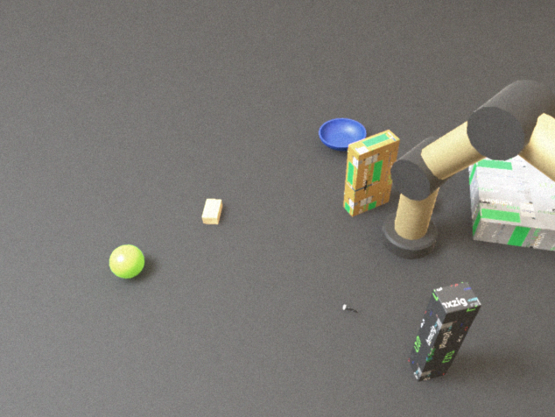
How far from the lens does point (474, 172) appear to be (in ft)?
3.22

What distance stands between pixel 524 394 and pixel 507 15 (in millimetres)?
1257

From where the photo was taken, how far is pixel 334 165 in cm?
106.8

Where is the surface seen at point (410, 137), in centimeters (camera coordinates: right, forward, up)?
(31.6, 112.3, 16.9)

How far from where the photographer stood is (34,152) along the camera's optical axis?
1150 millimetres

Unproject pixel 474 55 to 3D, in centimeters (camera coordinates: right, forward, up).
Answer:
(56.0, 135.9, 43.6)

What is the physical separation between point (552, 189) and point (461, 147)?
14.37 inches

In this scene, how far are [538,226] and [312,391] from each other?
0.50m

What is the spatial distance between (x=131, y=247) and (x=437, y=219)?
59.5cm

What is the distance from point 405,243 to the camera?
0.86 m

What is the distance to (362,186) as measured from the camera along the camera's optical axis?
0.90 metres

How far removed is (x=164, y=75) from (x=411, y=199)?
0.89m

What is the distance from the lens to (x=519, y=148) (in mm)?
584

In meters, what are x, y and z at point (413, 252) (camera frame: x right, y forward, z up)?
(0.247, 0.860, -0.080)

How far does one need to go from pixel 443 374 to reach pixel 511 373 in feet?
0.34

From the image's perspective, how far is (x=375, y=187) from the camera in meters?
0.93

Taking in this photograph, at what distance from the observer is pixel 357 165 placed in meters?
0.86

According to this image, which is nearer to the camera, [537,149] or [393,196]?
[537,149]

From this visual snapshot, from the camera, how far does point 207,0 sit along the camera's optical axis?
171.2 centimetres
